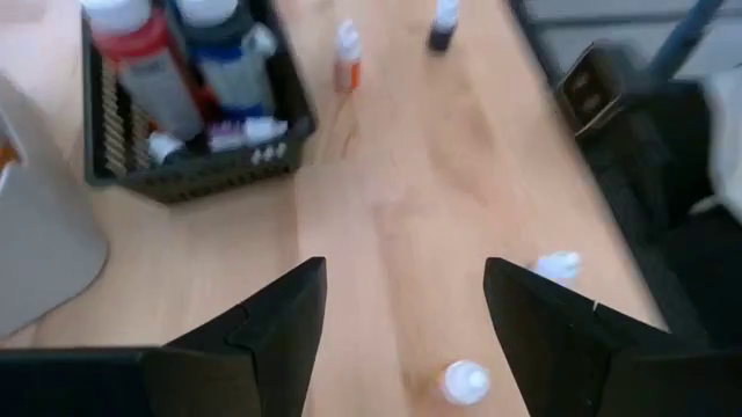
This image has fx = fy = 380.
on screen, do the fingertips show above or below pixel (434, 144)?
below
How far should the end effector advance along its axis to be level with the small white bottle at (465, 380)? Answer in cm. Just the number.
2.7
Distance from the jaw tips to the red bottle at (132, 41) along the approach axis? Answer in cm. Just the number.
9.9
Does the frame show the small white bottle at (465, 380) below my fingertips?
yes
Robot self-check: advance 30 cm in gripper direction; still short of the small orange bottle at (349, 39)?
no
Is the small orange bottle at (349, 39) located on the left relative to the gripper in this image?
yes
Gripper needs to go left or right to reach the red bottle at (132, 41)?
left
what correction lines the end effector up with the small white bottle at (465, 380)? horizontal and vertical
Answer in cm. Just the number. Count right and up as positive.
[+2.8, -6.5]
